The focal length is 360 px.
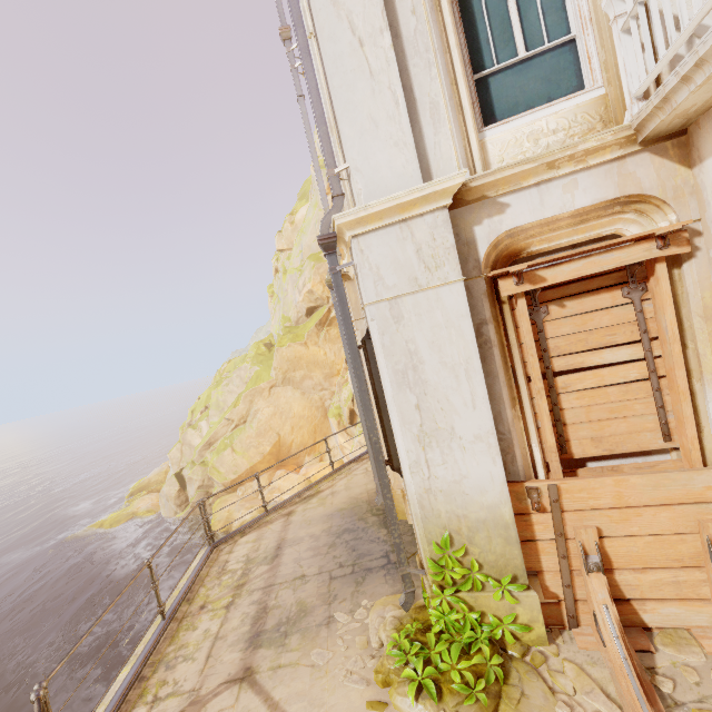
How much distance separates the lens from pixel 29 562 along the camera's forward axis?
30.7 meters

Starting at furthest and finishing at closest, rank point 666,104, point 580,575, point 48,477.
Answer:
point 48,477 → point 580,575 → point 666,104

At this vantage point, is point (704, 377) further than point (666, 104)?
Yes

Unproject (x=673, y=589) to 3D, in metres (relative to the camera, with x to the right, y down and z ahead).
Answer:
(3.06, 2.25, 3.43)

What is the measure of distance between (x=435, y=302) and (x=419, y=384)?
2.81 ft

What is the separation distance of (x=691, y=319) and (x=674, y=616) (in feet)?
9.41

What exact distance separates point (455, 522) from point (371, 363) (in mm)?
1939

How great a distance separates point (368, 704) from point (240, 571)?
3.50m

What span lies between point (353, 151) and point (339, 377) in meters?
22.9

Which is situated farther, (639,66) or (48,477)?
(48,477)

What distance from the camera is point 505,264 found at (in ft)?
12.4

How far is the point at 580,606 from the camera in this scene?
3688 millimetres

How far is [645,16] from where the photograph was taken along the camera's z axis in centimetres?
274

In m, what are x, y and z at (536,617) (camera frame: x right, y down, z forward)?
(1.82, 2.64, 3.59)

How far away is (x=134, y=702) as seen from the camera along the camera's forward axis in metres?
4.06

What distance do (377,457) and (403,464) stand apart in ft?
1.04

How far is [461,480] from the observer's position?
3697 millimetres

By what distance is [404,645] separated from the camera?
371 cm

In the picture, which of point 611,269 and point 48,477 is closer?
point 611,269

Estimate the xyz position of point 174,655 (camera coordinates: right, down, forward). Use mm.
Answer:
(-2371, 3908, 4641)

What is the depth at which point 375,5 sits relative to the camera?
353cm

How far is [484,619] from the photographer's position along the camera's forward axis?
12.3 feet

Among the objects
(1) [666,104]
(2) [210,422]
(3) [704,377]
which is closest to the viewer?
(1) [666,104]
